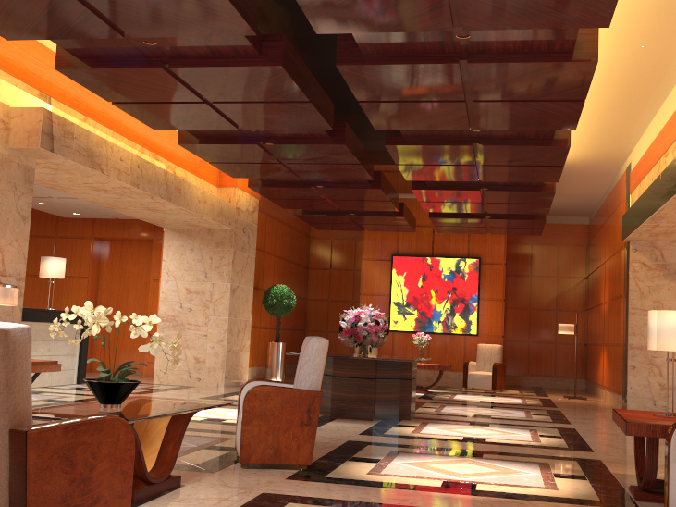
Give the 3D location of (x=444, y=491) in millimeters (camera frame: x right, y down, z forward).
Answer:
(696, 1559, 5355)

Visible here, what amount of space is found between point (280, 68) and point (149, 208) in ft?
18.9

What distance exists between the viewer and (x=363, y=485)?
5.45 m

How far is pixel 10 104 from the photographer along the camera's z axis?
851 cm

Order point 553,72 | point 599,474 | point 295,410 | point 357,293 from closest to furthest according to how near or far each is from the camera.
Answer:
point 295,410 → point 599,474 → point 553,72 → point 357,293

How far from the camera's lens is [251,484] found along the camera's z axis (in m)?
5.28

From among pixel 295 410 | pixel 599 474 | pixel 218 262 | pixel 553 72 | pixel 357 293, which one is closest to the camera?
pixel 295 410

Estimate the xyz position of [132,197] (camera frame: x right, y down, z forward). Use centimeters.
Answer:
(-284, -77, 1136)

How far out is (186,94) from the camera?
816cm

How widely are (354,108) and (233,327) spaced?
195 inches

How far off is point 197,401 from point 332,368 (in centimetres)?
457

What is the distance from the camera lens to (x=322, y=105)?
8.68 metres

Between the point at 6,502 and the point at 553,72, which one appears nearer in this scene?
the point at 6,502

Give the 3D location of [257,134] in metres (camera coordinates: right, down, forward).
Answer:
(-0.98, -1.46, 10.05)

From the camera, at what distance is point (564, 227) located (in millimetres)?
20030

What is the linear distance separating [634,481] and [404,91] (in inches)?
154

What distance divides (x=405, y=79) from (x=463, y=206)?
691cm

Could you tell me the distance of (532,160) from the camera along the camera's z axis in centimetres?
1022

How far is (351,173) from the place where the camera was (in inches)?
458

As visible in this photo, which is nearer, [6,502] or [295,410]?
[6,502]

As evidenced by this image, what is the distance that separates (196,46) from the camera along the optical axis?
7.04m

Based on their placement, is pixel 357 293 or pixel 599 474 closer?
pixel 599 474

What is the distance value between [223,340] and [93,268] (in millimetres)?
3823
